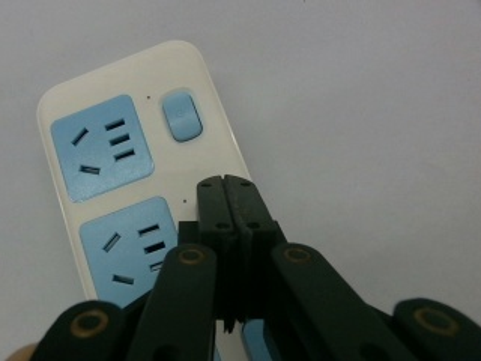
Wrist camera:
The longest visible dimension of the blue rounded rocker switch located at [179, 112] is 2 centimeters.
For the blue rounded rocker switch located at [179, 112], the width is 1 centimeter.
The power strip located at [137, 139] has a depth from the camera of 12 centimeters.
